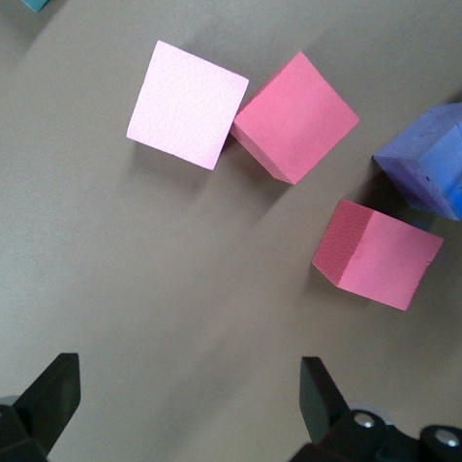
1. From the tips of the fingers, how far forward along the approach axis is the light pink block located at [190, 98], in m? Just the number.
0.076
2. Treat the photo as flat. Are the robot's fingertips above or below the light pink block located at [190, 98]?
below
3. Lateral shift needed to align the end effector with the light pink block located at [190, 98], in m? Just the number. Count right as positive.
-0.004
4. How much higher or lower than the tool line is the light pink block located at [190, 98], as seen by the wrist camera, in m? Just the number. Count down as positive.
-0.138
